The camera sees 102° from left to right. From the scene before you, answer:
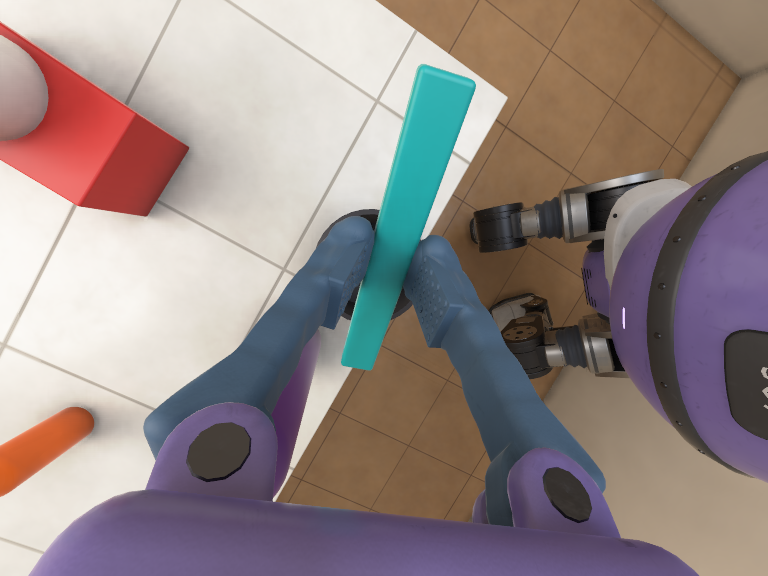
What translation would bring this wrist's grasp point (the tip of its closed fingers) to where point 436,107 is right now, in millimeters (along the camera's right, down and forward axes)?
(13, -41, -40)

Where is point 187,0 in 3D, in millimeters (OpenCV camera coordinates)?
(-202, -296, 324)

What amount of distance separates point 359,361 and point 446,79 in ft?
0.43

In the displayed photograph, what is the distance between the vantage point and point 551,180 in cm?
115.9

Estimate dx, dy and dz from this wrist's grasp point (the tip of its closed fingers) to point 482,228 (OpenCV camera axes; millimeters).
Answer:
(253, -141, 680)

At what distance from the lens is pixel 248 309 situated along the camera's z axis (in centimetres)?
37.0

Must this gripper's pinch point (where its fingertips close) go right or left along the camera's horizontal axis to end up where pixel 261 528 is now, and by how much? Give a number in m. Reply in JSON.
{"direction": "left", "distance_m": 0.017}

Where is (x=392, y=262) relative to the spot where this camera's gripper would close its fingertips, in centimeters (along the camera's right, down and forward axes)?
(0.1, 0.3, -0.5)

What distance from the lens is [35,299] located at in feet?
1.12

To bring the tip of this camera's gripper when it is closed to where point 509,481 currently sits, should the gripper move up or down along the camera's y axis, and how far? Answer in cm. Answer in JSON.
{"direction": "down", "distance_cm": 5.3}

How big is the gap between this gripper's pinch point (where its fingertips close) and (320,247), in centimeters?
3.5

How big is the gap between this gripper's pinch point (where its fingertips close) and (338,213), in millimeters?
251

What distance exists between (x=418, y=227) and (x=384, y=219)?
13mm

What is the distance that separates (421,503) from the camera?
1.27 meters

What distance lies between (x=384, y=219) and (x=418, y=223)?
13mm

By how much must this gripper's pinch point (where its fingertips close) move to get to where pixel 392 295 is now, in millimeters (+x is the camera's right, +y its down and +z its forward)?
(1, 17, 5)

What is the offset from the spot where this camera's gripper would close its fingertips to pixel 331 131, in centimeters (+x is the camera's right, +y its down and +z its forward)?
(-6.2, -16.3, 22.1)

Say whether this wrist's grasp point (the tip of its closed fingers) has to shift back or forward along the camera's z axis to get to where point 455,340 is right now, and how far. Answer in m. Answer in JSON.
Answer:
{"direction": "back", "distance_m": 0.031}

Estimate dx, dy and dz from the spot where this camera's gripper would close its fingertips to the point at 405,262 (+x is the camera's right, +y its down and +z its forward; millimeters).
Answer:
(6, 3, -5)

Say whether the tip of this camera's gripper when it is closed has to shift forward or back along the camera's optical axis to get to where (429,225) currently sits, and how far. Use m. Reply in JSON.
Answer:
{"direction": "forward", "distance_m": 0.247}
